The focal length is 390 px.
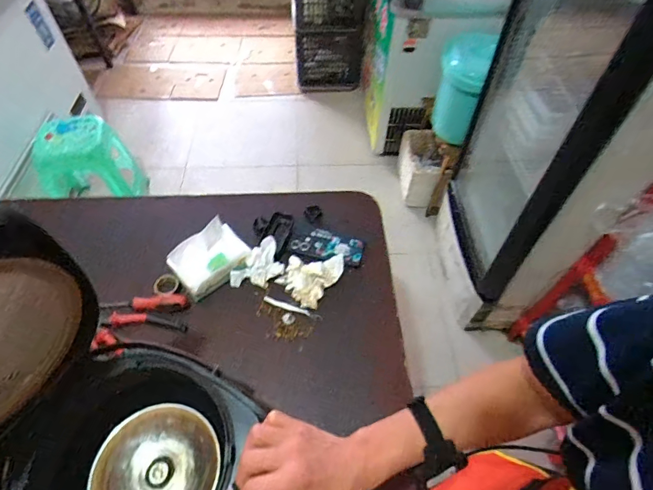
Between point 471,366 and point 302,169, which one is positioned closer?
point 471,366

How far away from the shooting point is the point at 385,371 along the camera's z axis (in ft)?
2.328

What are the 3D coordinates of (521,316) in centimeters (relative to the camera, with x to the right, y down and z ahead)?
(70.6, 26.1, 141.6)

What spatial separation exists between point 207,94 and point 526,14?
1.815 metres

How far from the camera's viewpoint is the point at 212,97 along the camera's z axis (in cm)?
238.1

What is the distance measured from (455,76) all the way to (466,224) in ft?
1.910

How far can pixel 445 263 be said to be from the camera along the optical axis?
1.817m

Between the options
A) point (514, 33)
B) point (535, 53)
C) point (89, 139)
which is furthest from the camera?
point (89, 139)

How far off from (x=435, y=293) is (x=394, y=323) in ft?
3.644

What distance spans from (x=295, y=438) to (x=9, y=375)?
12.94 inches

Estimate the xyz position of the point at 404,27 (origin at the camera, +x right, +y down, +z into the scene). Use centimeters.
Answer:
(34.3, -96.0, 172.7)

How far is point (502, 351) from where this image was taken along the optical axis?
5.704 feet

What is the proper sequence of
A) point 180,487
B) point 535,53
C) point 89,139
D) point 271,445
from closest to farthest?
point 271,445, point 180,487, point 535,53, point 89,139

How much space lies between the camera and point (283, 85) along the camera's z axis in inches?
98.11

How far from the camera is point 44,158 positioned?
62.39 inches

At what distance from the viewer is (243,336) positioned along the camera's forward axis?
733 millimetres

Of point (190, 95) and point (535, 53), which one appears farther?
point (190, 95)

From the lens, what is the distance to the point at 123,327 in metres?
0.719

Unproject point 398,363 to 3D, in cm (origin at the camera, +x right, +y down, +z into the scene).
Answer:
(13.3, 21.6, 71.6)

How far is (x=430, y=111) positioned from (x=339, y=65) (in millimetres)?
728

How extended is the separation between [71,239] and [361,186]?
1.349 meters

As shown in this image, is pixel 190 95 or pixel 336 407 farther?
pixel 190 95

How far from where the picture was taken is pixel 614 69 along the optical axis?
712mm
